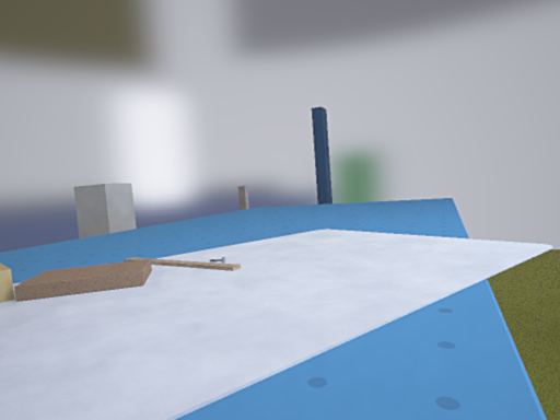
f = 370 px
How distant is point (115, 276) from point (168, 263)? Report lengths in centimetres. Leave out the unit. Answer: 9.7
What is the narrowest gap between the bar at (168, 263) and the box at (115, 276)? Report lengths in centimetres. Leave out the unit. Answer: 2.8
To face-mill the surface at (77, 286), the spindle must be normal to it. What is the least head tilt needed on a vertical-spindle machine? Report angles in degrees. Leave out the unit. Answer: 90
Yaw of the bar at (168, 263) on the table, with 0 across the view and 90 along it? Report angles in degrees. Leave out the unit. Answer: 32
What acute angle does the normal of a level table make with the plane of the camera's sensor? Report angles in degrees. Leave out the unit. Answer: 4
